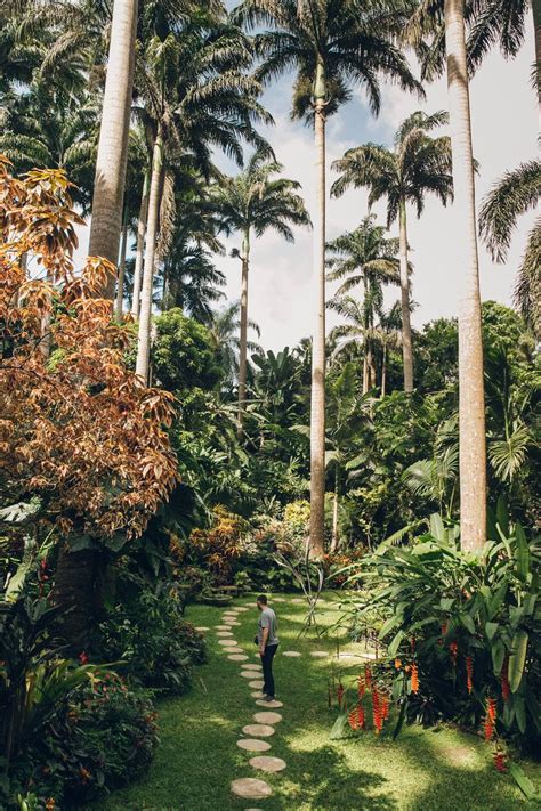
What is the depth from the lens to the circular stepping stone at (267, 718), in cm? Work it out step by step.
Opposite edges: (253, 715), (281, 720)
True span across the line of sight: about 31.8 cm
Apparent span = sqrt((281 - 253)^2 + (720 - 715)^2) = 28 px
Focal length: about 560 px
Depth = focal length * true span / apparent span = 560 * 31.8 / 28 = 636.0 cm
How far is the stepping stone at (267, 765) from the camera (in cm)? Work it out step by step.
Opposite edges: (249, 759), (285, 768)
True span across the line of sight: about 34.1 cm
Apparent span = sqrt((285 - 249)^2 + (768 - 759)^2) = 37 px
Depth = focal length * true span / apparent span = 560 * 34.1 / 37 = 516.1 cm
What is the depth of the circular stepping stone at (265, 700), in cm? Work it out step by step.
Opposite edges: (252, 695), (282, 706)
True span across the line of sight: about 38.3 cm
Apparent span = sqrt((282 - 252)^2 + (706 - 695)^2) = 32 px
Depth = focal length * true span / apparent span = 560 * 38.3 / 32 = 670.2 cm
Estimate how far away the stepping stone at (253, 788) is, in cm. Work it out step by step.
Opposite edges: (230, 787), (271, 790)
True span across the line of sight: about 34.5 cm
Apparent span = sqrt((271 - 230)^2 + (790 - 787)^2) = 41 px
Depth = focal length * true span / apparent span = 560 * 34.5 / 41 = 471.2 cm
